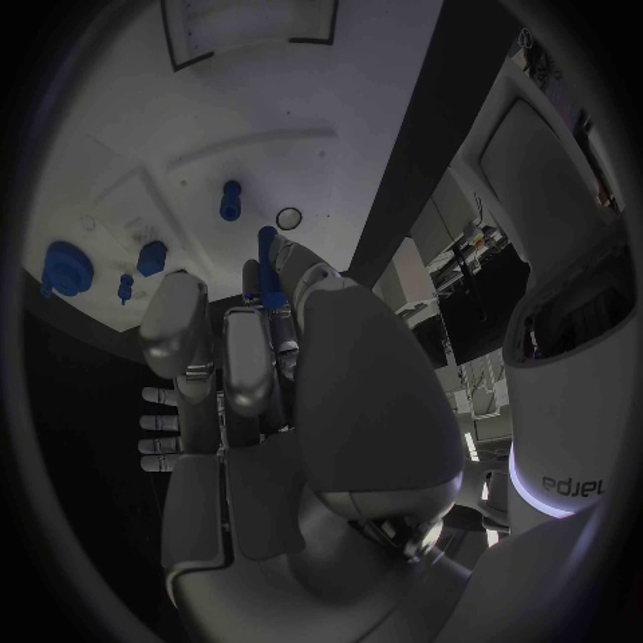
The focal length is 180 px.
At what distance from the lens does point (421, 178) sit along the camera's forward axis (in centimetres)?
13.8

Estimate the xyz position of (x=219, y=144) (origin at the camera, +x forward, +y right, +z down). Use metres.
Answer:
(0.076, -0.057, -0.082)

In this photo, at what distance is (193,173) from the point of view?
0.267 ft

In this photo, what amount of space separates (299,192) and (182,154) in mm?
83

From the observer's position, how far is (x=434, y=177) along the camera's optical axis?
0.455 ft

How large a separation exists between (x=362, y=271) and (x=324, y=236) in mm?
113

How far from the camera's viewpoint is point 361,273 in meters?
0.277

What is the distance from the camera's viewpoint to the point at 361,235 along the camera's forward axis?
0.634 ft

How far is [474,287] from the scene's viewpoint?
0.704 metres

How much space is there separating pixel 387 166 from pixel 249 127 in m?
0.108

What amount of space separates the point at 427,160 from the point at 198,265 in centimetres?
22.9

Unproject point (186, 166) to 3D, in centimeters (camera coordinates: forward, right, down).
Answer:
(7.6, -7.9, -7.5)

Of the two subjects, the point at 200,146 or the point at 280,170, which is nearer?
the point at 200,146

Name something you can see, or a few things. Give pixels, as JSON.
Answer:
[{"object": "small blue peg", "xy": [267, 251]}]

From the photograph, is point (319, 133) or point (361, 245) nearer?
point (319, 133)

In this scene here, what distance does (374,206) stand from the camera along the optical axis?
15.9 centimetres

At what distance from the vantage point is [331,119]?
84 mm

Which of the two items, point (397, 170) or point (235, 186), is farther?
point (397, 170)
